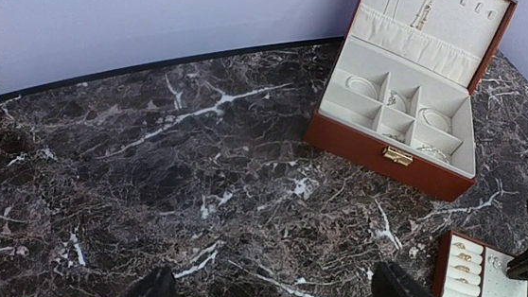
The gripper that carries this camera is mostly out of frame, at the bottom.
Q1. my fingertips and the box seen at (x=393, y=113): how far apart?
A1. About 39 cm straight-line.

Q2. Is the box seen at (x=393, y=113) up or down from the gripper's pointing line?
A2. It's down.

